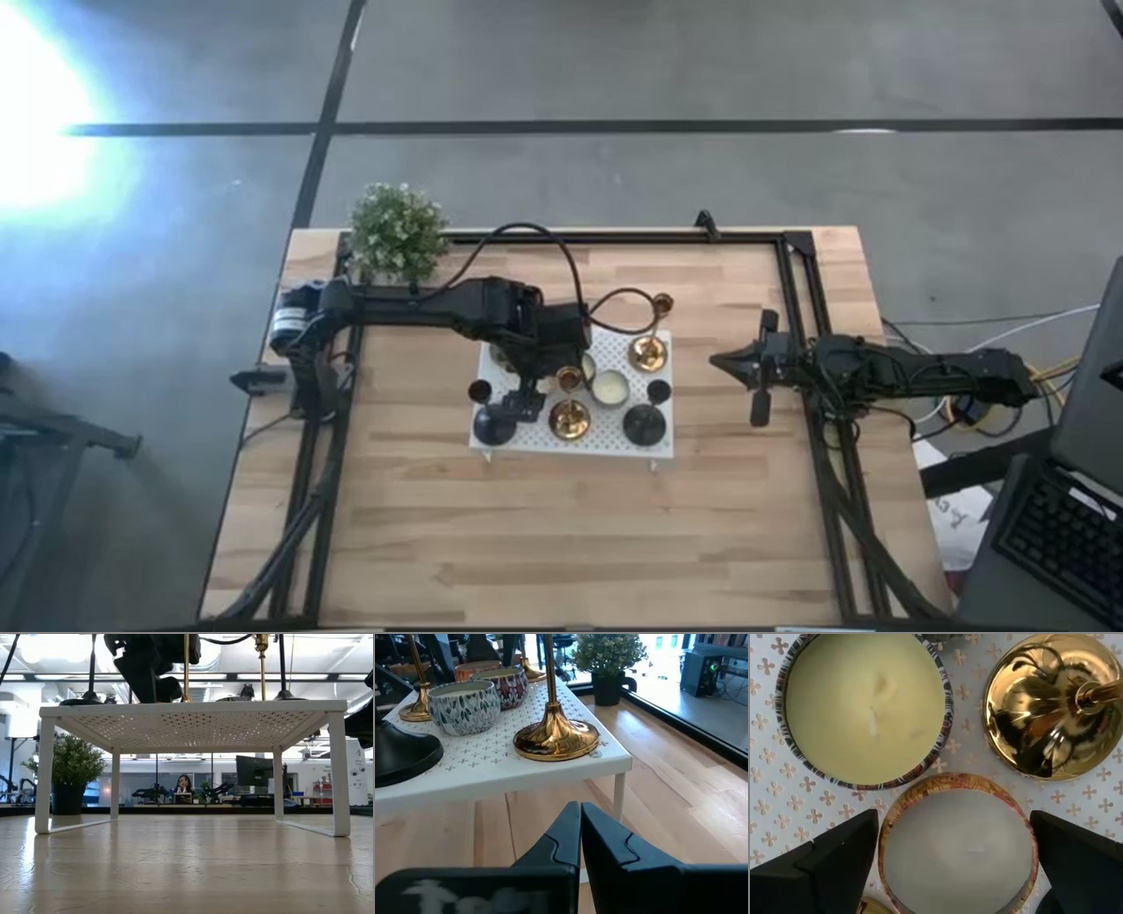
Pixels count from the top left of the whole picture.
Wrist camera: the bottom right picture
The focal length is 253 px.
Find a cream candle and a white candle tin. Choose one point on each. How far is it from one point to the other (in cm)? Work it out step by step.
Cream candle: pixel (864, 704), depth ≈ 8.7 cm
White candle tin: pixel (958, 841), depth ≈ 9.1 cm
Gap in the image plane ≈ 5.8 cm
Depth gap = 9.1 - 8.7 = 0.4 cm
Distance = √(gap in the image plane² + depth gap²) = √(5.8² + 0.4²) = 5.8 cm
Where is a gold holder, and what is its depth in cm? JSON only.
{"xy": [1056, 708], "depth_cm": 10.3}
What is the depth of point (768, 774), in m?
0.120
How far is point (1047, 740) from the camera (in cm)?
10.8
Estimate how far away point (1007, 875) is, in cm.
9.3
